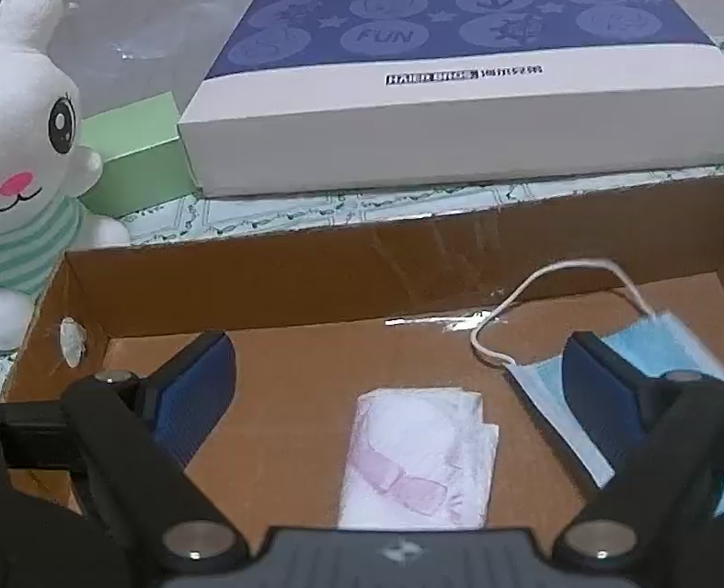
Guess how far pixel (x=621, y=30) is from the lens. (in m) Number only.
0.416
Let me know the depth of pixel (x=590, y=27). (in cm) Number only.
42.6
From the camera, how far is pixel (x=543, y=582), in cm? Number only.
5.9
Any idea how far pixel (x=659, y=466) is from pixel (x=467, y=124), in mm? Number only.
332
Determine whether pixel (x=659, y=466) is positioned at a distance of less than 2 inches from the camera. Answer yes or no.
no
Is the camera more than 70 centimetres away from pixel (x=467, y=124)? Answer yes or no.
no
